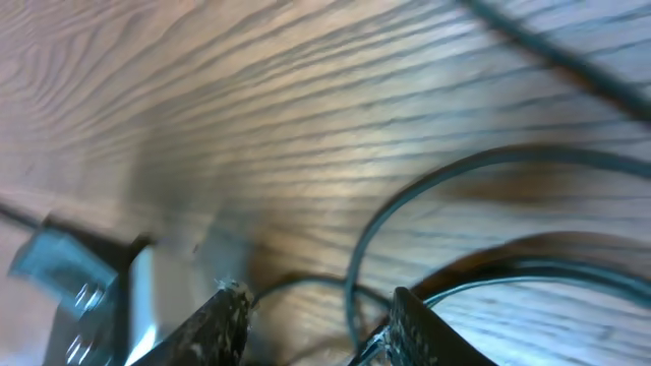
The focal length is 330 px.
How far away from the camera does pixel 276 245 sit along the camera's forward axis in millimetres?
172

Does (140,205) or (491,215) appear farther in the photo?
(140,205)

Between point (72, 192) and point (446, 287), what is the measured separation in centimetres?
30.8

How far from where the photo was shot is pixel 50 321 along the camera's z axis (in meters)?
0.39

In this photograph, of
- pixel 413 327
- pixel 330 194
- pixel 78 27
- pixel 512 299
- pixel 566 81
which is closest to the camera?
pixel 413 327

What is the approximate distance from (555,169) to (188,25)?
6.94 inches

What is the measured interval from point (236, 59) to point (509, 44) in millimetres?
116

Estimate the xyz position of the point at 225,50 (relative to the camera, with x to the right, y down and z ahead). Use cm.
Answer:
(-4.8, -6.5, 16.2)

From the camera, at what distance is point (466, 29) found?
107 mm

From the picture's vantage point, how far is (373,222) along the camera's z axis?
14.0 cm

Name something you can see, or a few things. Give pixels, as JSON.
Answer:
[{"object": "thin strand", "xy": [351, 285]}]

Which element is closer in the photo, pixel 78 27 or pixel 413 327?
pixel 413 327

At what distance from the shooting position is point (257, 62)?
0.502 feet

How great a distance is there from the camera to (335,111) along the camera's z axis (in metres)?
0.14

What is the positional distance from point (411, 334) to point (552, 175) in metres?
0.07

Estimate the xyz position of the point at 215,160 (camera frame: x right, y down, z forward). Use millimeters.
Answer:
(-59, -12, 182)

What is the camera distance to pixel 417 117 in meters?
0.12

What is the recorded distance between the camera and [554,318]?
112mm
